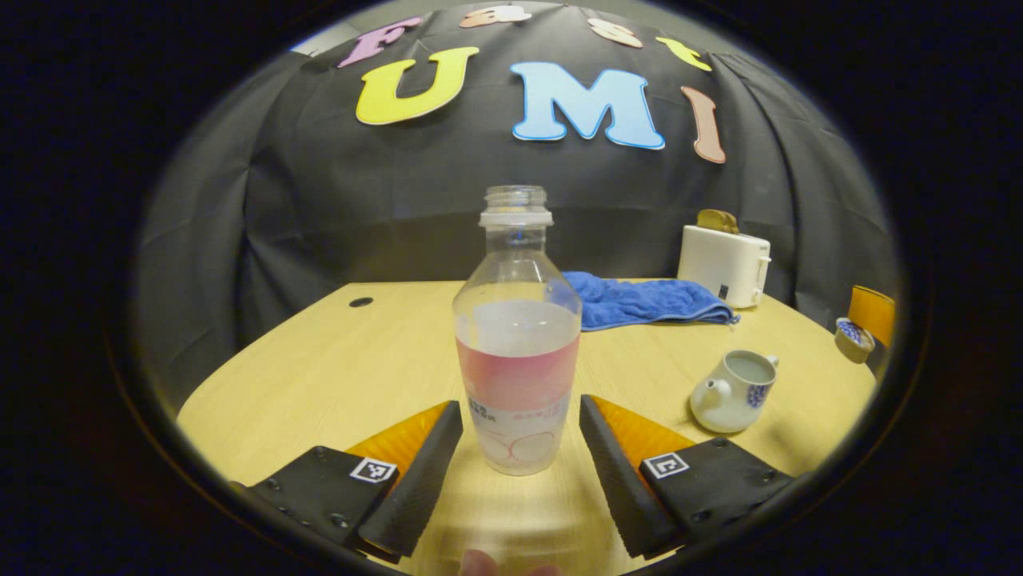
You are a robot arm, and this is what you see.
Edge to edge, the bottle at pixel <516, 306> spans 6 cm.
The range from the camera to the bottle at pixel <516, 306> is 10 cm.
